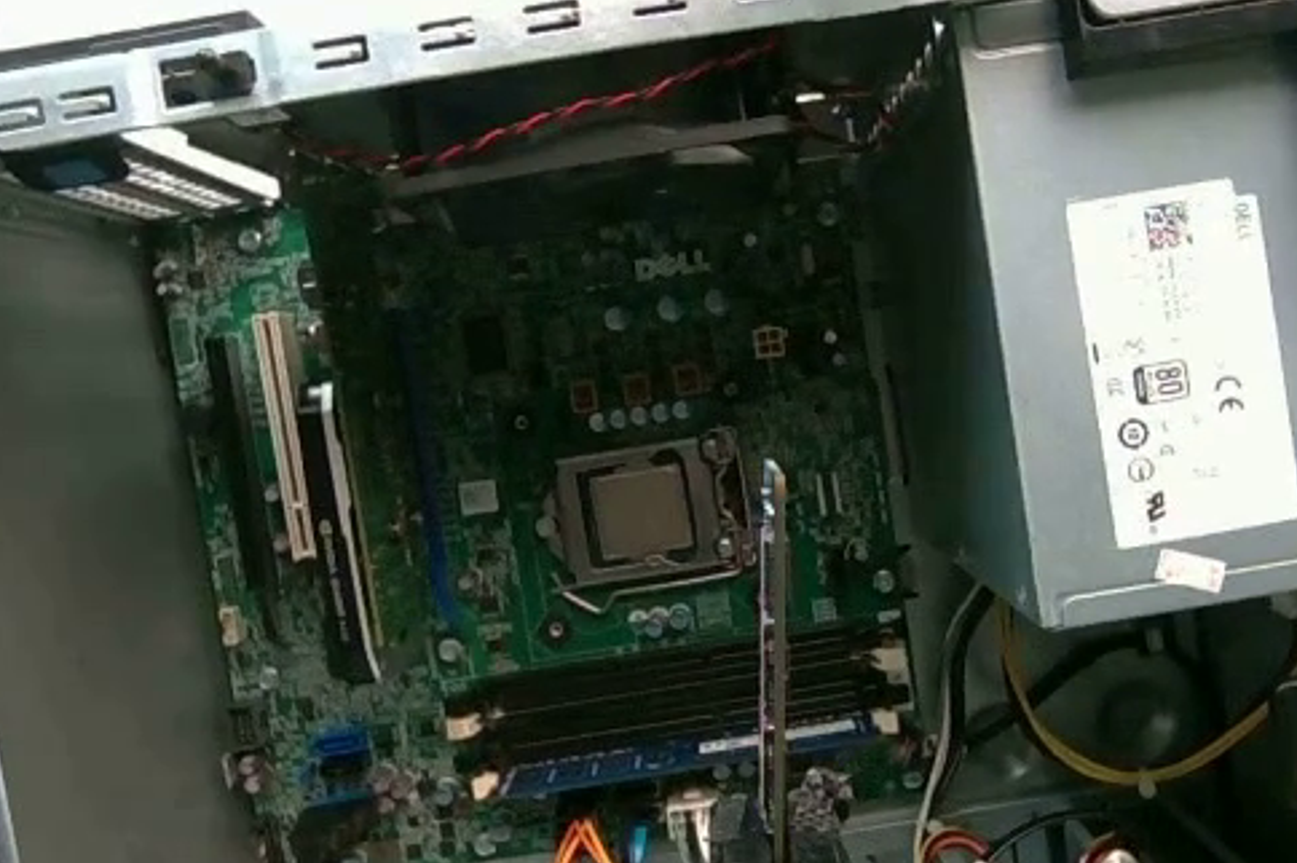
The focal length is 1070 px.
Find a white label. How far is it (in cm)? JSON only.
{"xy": [1177, 312], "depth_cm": 23.5}
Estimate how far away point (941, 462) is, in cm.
32.4
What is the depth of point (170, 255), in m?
0.375
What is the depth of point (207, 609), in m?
0.376
